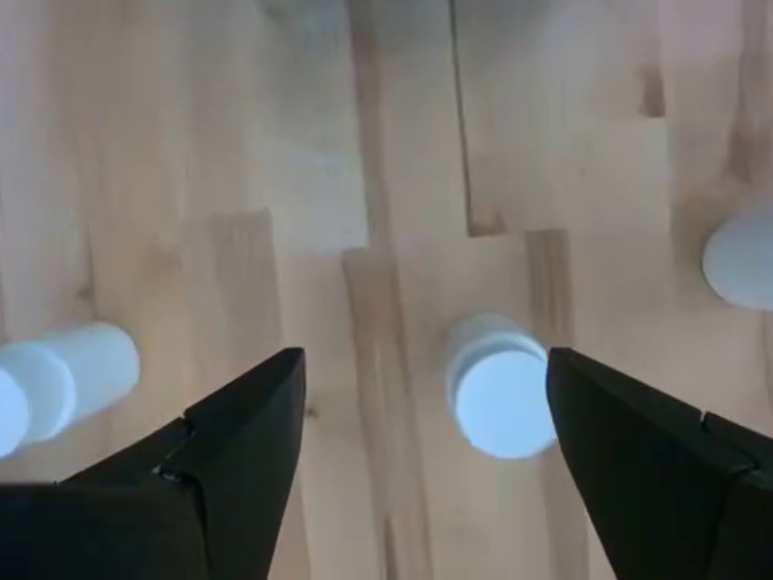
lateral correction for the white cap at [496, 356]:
right
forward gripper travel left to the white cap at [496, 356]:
0.04 m
